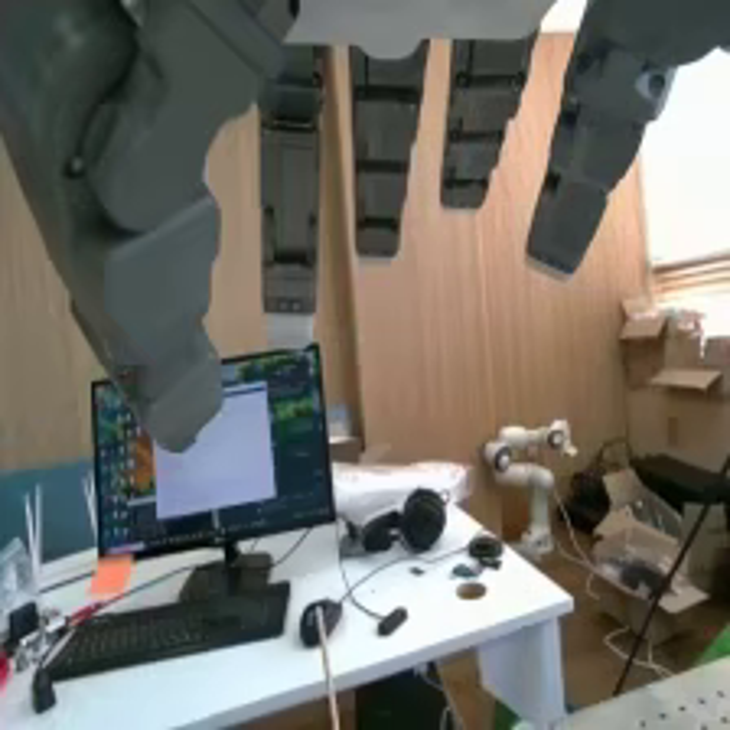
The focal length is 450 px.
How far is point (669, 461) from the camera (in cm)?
241.3
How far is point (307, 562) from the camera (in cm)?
109.2
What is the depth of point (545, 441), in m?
2.697
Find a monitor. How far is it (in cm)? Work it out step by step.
Position in the image: (259, 467)
Opposite edges: (95, 469), (327, 438)
Size in the image = √((327 - 95)² + (469 - 438)²) = 234 px
Actual size ≈ 54.4 cm
Depth = focal length · actual size / size in the image = 450 · 54.4 / 234 = 104.6 cm
